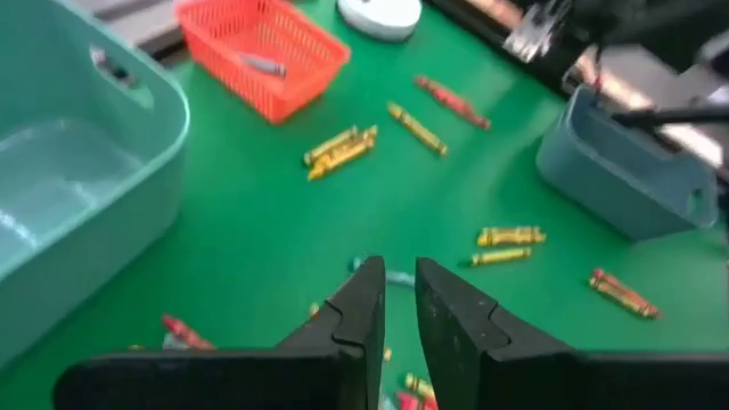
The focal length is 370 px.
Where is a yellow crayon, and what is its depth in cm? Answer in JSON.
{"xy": [401, 115], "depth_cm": 46.0}
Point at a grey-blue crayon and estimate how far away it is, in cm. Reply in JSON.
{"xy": [264, 64], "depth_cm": 42.5}
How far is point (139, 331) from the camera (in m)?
0.269
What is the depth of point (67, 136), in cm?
31.8
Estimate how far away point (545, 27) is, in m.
0.634
